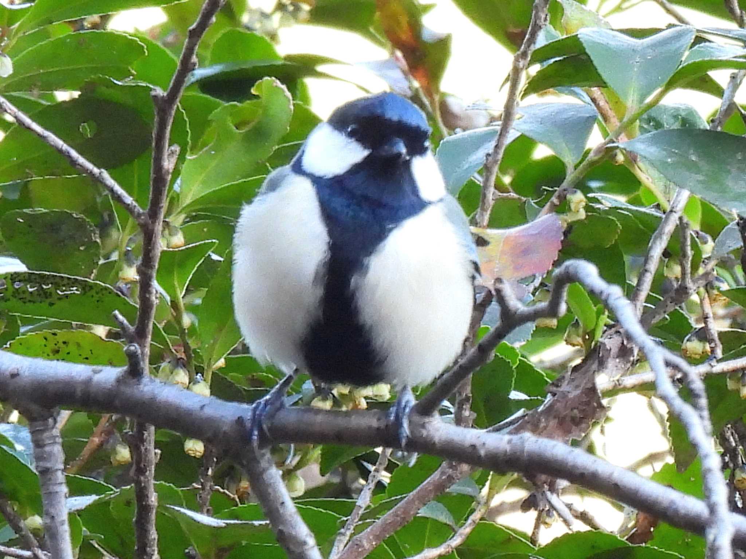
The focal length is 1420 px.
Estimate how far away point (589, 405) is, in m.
0.370
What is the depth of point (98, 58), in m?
0.418
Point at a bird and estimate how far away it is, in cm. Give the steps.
Position in the image: (357, 259)
Edge pixels: (339, 381), (378, 95)
Apparent size = sqrt((378 - 339)**2 + (381 - 95)**2) = 289 px
Actual size ~ 8.1 cm
Distance from the camera = focal length * actual size / apparent size = 1420 * 8.1 / 289 = 39.8 cm
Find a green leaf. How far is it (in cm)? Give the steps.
Position in the image: (237, 140)
Edge pixels: (179, 206), (286, 89)
Apparent size = sqrt((286 - 179)**2 + (206 - 89)**2) = 159 px
Actual size ~ 4.5 cm
Distance from the camera = focal length * actual size / apparent size = 1420 * 4.5 / 159 = 40.2 cm
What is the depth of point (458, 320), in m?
0.401
